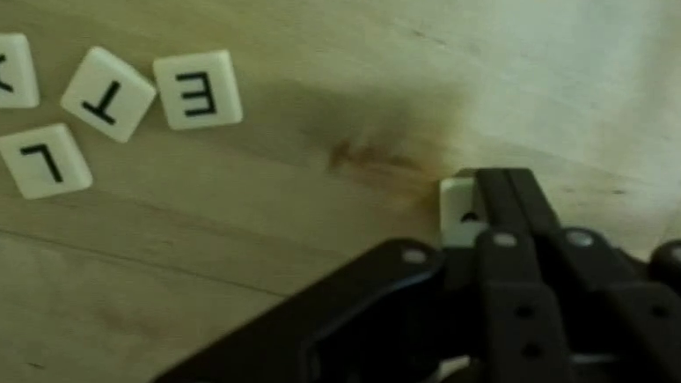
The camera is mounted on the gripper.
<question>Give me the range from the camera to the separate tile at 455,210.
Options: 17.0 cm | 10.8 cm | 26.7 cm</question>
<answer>17.0 cm</answer>
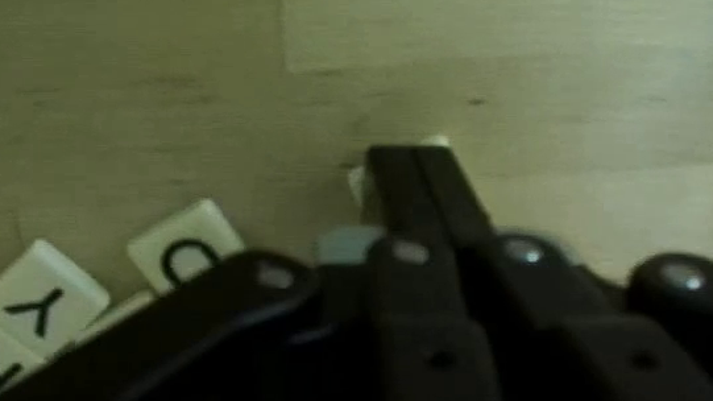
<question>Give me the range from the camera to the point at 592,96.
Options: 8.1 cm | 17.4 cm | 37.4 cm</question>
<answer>17.4 cm</answer>
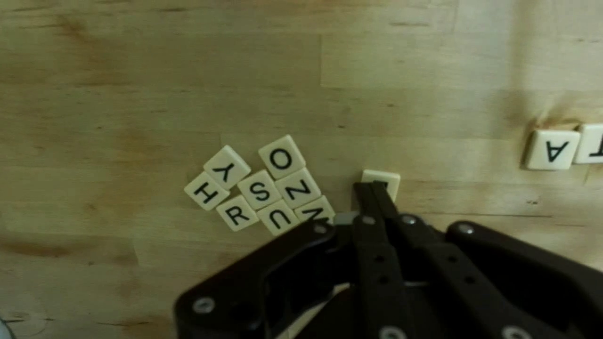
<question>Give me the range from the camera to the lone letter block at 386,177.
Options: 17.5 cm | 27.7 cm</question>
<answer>17.5 cm</answer>
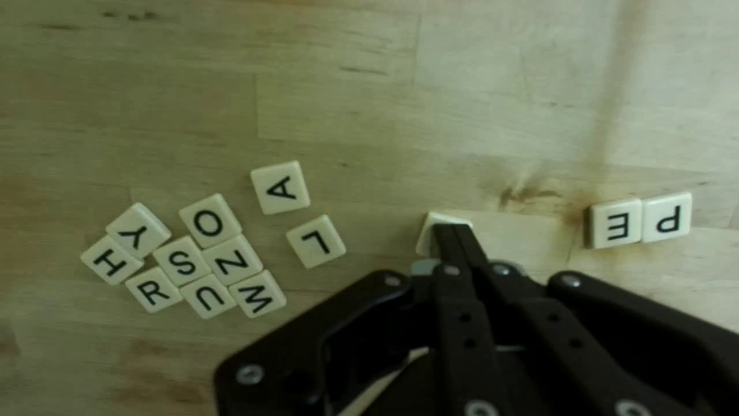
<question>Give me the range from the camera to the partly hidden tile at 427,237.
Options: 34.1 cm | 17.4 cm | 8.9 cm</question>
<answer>17.4 cm</answer>
